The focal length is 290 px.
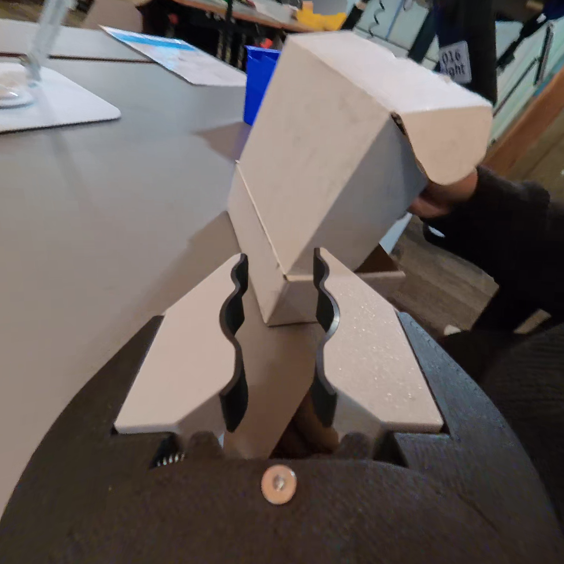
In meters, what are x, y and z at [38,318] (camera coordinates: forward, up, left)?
(0.179, -0.022, 0.147)

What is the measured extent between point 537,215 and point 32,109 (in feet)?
1.780

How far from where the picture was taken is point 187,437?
63 mm

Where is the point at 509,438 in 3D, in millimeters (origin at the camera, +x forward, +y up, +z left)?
(60, -32, -47)

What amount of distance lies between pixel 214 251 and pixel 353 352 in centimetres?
20.7

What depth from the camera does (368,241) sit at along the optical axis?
184 mm

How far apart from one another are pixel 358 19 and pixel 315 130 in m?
4.112

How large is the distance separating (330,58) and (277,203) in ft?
0.284

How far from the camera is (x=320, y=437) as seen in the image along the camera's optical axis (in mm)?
186

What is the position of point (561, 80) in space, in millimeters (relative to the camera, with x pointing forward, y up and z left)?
(1983, 1364, -1893)

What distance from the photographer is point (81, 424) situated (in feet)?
0.207

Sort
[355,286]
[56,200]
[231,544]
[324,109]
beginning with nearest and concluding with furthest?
[231,544] < [355,286] < [324,109] < [56,200]

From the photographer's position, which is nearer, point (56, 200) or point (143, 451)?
point (143, 451)

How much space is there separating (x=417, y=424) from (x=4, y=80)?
0.523m

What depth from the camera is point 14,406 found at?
0.146 metres

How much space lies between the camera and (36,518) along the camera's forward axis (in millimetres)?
49

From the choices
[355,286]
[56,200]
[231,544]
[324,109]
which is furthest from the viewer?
[56,200]

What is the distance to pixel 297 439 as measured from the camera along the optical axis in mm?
183

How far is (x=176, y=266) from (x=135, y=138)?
8.90 inches

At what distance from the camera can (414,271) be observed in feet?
5.696

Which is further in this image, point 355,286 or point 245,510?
point 355,286

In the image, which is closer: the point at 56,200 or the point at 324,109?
the point at 324,109

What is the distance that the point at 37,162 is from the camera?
0.278 meters
